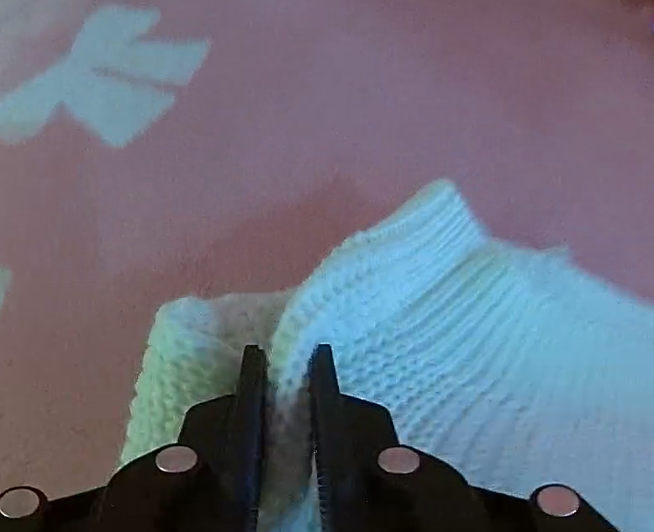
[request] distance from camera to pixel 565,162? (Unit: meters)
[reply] Roughly 0.222 m from the viewpoint.
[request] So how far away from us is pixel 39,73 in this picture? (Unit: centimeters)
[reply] Maybe 21.6 cm.
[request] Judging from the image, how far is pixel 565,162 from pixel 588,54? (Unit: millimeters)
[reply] About 109 mm apart.
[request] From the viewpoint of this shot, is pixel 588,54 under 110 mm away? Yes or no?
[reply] no
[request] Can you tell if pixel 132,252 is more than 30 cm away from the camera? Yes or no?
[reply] no
